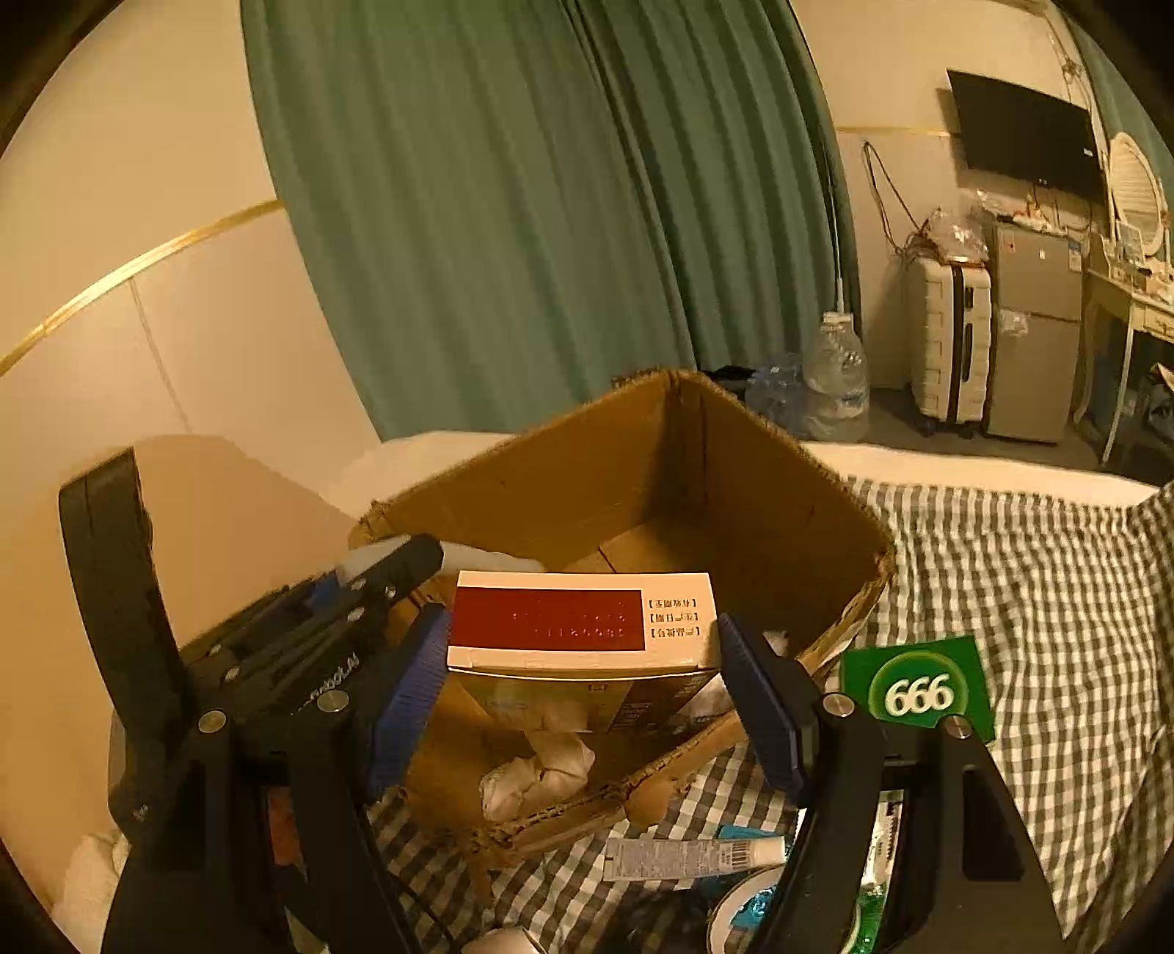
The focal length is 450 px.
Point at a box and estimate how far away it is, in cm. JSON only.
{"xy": [662, 475], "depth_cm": 38.8}
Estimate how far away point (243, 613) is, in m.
0.164
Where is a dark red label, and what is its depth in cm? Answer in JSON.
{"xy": [572, 621], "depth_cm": 11.0}
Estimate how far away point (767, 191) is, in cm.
149.5
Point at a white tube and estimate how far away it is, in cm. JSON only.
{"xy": [629, 859], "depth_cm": 21.4}
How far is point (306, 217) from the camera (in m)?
0.639
